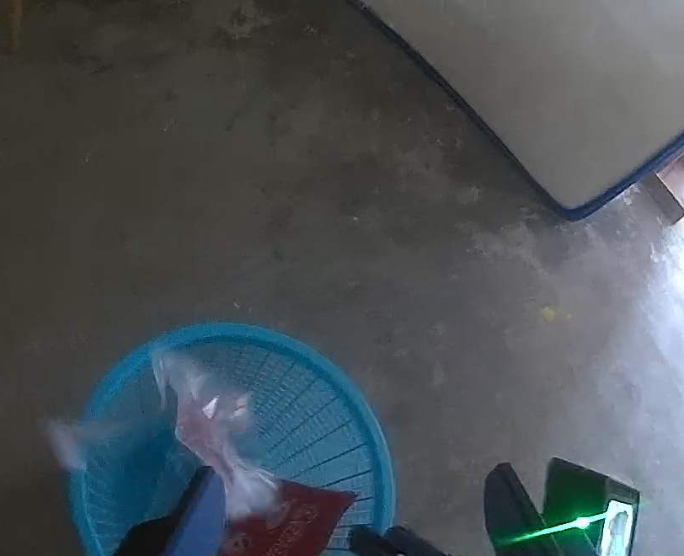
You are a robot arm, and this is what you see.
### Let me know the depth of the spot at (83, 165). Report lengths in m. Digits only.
0.679

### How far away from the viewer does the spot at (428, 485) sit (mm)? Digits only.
650

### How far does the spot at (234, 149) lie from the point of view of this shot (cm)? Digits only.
80.1

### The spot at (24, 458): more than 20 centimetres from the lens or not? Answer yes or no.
Yes

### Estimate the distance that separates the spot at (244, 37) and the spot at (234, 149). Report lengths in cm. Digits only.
32.6

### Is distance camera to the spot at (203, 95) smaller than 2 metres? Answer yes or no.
Yes

